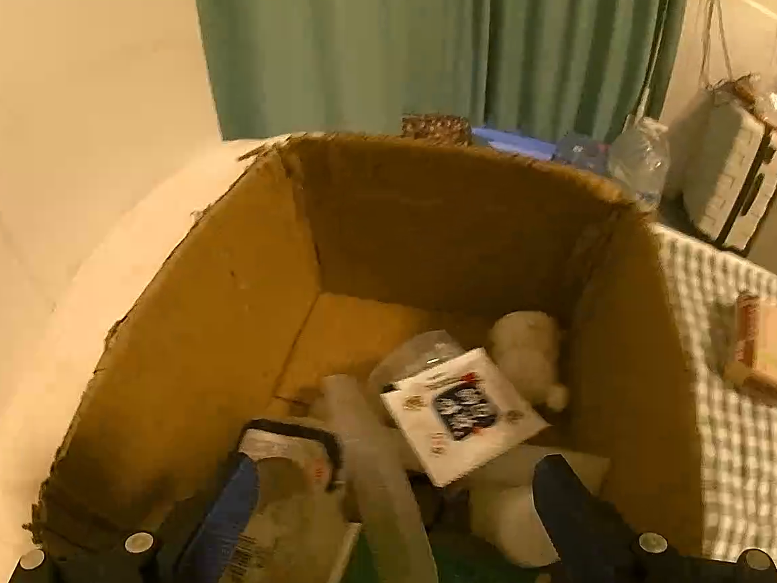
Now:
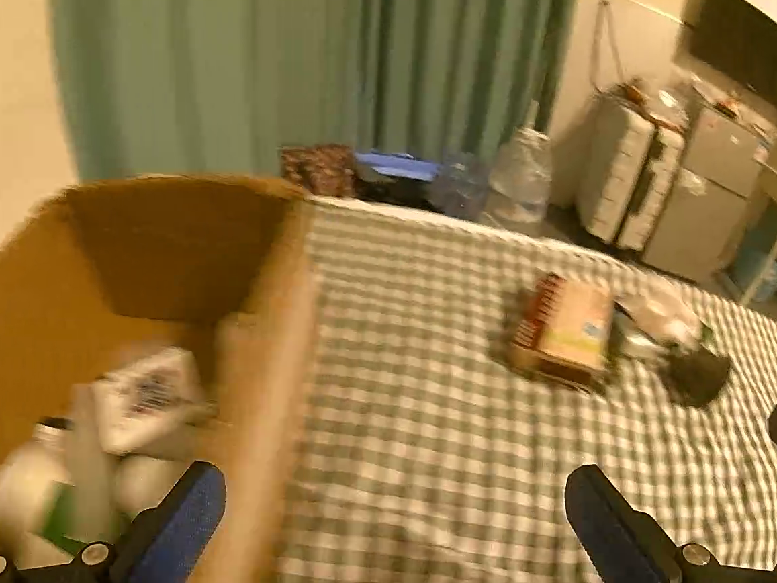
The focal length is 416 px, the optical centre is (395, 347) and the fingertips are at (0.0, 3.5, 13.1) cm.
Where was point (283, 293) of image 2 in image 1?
[671, 319]
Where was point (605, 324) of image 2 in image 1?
out of view
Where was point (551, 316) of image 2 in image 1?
[756, 336]
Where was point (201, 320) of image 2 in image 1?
[453, 309]
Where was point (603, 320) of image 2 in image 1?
out of view
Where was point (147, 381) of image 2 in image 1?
[446, 389]
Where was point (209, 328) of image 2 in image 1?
[479, 322]
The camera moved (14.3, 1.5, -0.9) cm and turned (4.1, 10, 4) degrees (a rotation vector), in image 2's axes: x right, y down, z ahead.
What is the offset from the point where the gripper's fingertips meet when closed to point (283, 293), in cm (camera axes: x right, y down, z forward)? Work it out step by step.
Match in image 1: (671, 319)
Lens distortion: too large to triangulate
Depth by eye ≈ 18.7 cm
Right of the camera ≈ -5.2 cm
Down from the camera ≈ -2.5 cm
From the fingertips = (right, down, depth) - fingertips = (-5.2, -2.5, 18.7) - (0.0, 3.5, 13.1) = (-5.2, -6.0, 5.6) cm
Between the fingers? no
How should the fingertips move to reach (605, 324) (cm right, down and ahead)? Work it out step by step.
Match in image 1: out of view, so can't triangulate
Depth by eye ≈ 31.9 cm
Right of the camera ≈ 17.8 cm
Down from the camera ≈ -1.9 cm
From the fingertips = (right, down, depth) - fingertips = (17.8, -1.9, 31.9) - (0.0, 3.5, 13.1) = (17.8, -5.4, 18.8) cm
Between the fingers? no
